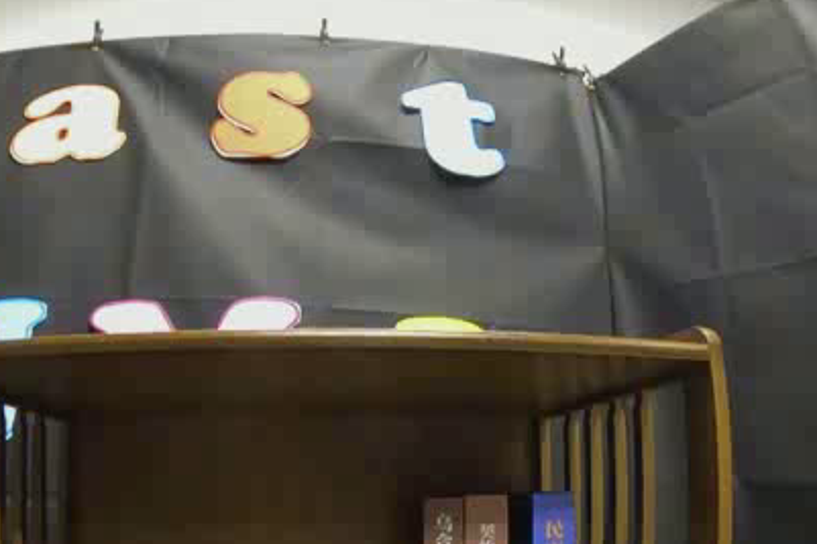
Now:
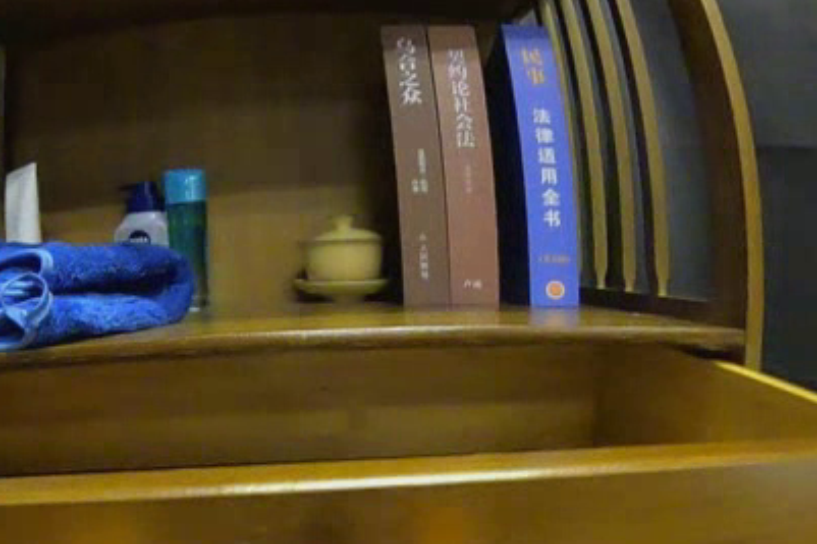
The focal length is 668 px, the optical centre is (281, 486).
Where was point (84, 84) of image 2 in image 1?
[145, 481]
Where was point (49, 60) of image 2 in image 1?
[109, 437]
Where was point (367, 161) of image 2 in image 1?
out of view
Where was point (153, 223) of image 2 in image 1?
out of view
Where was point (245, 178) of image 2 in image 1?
out of view
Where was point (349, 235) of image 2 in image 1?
out of view
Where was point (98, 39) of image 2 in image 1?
[159, 433]
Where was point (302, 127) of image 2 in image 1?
out of view
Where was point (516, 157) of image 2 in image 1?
out of view
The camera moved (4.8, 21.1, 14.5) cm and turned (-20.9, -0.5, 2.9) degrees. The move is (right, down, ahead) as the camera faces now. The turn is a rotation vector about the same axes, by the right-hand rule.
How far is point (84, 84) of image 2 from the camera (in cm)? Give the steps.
Match in image 1: (145, 481)
Lens distortion: too large to triangulate
Depth ≈ 54.3 cm
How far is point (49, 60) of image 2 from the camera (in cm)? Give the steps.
Match in image 1: (109, 437)
Lens distortion: too large to triangulate
Depth ≈ 52.9 cm
